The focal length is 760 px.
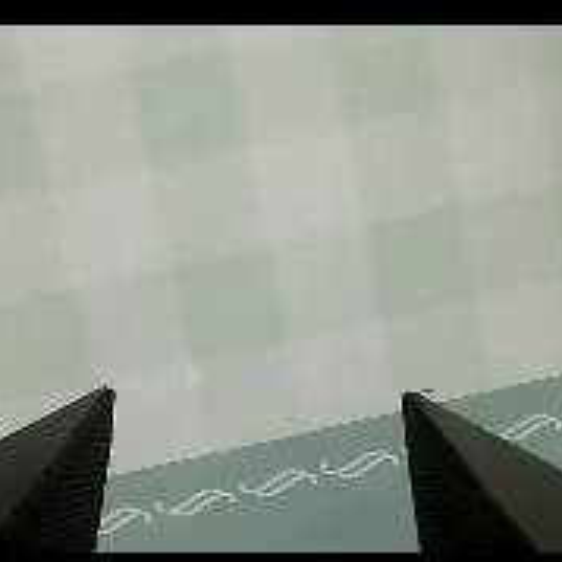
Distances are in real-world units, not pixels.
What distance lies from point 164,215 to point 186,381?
2.64 inches

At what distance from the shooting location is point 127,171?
29.3 cm

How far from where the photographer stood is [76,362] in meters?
0.30

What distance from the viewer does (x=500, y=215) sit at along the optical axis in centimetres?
30.5

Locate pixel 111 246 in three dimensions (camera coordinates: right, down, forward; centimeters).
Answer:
(-6.6, -1.4, 29.5)

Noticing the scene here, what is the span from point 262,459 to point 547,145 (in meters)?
0.17

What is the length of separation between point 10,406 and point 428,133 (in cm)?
19.8

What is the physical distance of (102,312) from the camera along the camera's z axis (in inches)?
11.68

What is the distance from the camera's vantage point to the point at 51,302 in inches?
11.60

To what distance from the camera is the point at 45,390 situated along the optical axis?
0.976 feet

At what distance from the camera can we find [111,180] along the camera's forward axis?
292 mm

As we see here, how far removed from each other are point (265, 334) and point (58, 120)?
11.5 centimetres

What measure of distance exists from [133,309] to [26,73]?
0.10m

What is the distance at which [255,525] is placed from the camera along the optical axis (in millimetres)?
309

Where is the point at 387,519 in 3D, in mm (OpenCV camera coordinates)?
(45, 100, 313)

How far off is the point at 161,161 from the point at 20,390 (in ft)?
0.35

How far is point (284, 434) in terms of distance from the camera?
30.6 cm

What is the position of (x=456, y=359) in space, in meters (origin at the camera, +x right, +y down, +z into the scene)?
(0.072, 0.032, 0.309)
